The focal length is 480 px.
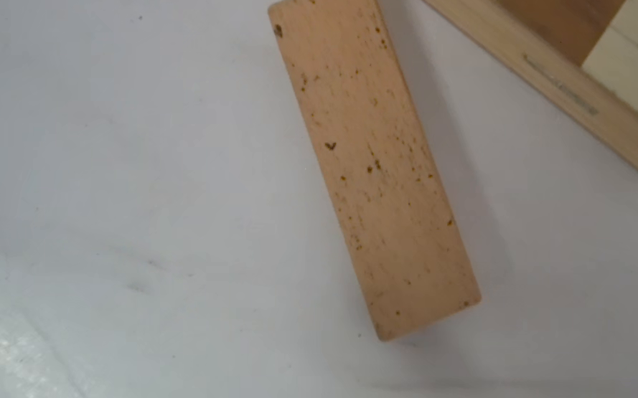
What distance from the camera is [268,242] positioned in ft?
0.47

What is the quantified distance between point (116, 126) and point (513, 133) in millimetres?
116

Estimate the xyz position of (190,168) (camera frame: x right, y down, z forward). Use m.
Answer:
(-0.035, -0.009, 0.146)

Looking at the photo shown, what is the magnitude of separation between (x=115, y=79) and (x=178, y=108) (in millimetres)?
20

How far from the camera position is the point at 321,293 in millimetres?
141

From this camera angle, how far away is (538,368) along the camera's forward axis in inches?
5.30

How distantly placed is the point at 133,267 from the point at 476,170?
0.334ft

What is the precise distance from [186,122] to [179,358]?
6.2 cm

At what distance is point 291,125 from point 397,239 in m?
0.04

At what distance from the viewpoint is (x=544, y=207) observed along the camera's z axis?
135mm

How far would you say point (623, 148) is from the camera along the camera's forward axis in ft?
0.41

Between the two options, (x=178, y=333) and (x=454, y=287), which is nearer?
(x=454, y=287)

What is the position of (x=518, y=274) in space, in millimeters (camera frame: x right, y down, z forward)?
(59, 21, 136)

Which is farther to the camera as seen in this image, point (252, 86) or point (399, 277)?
point (252, 86)

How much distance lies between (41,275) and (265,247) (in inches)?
2.43

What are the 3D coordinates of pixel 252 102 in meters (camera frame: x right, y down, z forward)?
(-0.018, -0.027, 0.145)

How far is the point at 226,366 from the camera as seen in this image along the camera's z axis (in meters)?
0.14

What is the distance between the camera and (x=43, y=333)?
0.15 m

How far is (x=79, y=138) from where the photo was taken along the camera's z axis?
15.0cm

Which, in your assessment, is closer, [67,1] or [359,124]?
[359,124]

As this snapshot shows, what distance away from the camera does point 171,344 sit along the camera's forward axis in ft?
0.48
